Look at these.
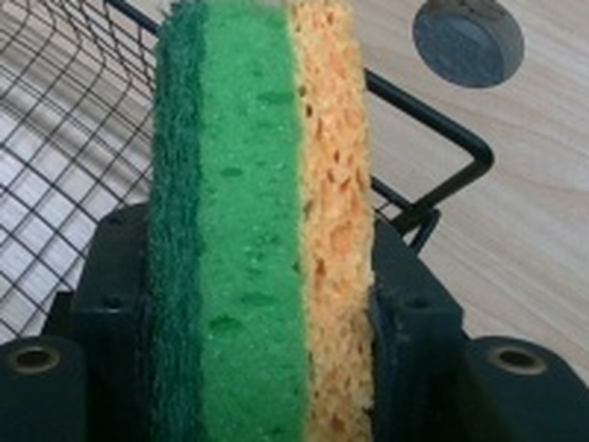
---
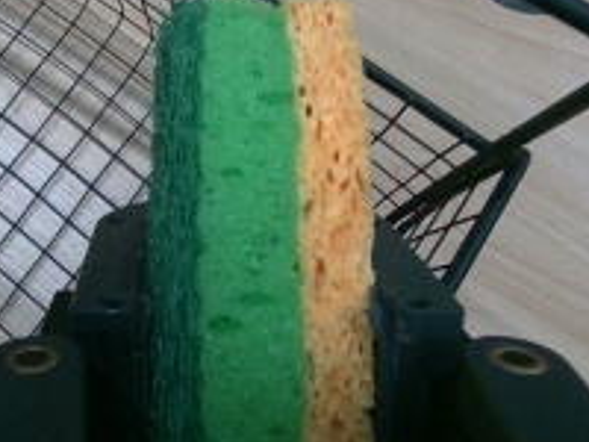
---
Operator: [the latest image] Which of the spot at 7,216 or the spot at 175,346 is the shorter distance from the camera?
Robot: The spot at 175,346.
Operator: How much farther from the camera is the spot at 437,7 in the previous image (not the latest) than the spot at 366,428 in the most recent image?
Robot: 22.6 cm.
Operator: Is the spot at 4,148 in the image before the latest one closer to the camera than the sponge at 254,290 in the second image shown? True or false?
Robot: False.
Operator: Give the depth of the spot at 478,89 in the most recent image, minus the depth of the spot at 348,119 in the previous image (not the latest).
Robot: 14.8 cm.
